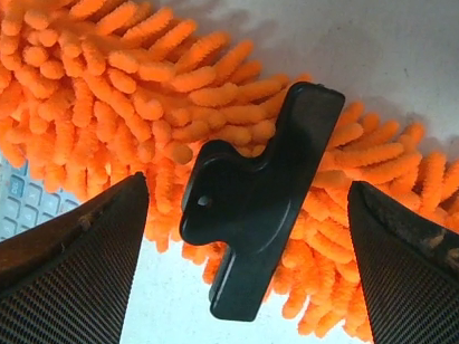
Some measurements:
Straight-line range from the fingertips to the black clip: 1.5 centimetres.
